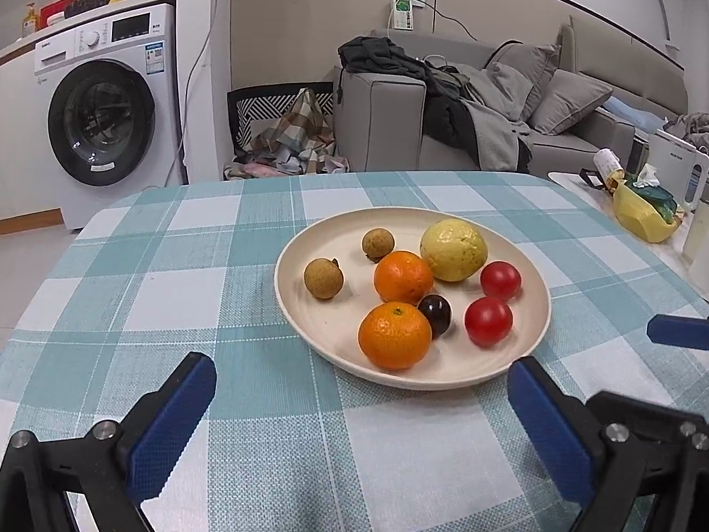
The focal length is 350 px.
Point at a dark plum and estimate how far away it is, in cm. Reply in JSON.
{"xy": [434, 313], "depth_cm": 25.2}
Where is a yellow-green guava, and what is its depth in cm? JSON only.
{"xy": [453, 251], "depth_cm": 29.1}
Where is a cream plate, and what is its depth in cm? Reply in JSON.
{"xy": [334, 239], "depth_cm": 35.5}
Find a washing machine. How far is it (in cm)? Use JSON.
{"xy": [103, 114], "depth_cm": 103.9}
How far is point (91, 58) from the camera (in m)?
0.817
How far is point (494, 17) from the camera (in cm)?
192.7
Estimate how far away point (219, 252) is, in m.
0.355
